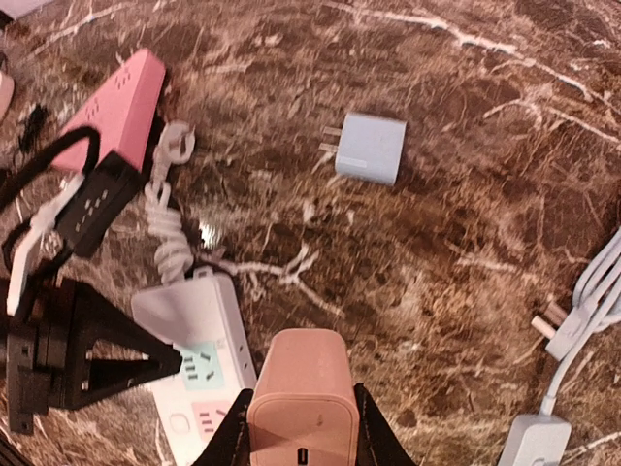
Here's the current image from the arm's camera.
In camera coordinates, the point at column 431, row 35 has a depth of 241 mm.
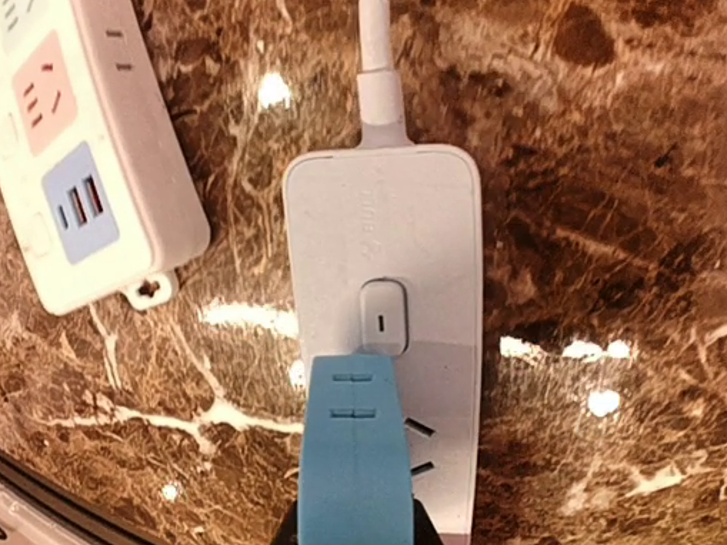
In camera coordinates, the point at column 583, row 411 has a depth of 134 mm.
